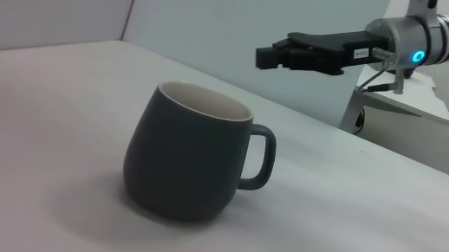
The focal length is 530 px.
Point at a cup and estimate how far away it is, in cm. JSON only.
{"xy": [184, 164], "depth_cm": 38.4}
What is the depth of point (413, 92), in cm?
184.4
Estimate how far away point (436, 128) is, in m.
2.324
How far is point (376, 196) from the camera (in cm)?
60.4
